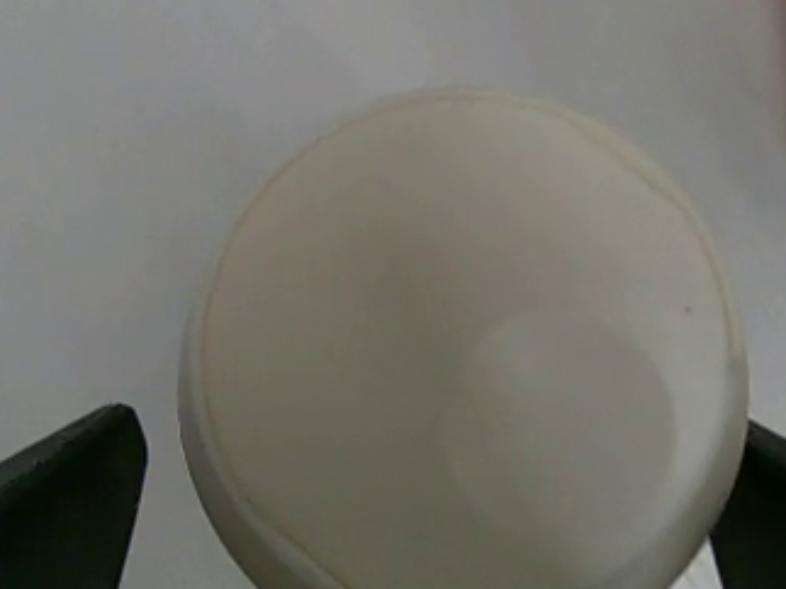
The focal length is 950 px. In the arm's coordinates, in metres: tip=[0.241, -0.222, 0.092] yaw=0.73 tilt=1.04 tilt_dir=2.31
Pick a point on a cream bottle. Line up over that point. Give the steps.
Cream bottle: pixel (463, 444)
Going straight down, the gripper lands at: (424, 443)
Offset right in the image: about 0.005 m
Offset up in the image: about -0.003 m
Image right, in the arm's axes = (cos(yaw), sin(yaw)) = (cos(0.73), sin(0.73)) = (0.745, 0.667)
Image up, in the arm's axes = (-sin(yaw), cos(yaw)) = (-0.667, 0.745)
Move = offset right * image right + offset up * image up = 0.005 * (0.745, 0.667) + (-0.003) * (-0.667, 0.745) = (0.006, 0.001) m
Target = tip + move = (0.241, -0.222) + (0.006, 0.001) = (0.247, -0.221) m
Length of the move = sqrt(0.006^2 + 0.001^2) = 0.006 m
Lined up to begin with (within 0.02 m)? 0.006 < 0.02, so yes
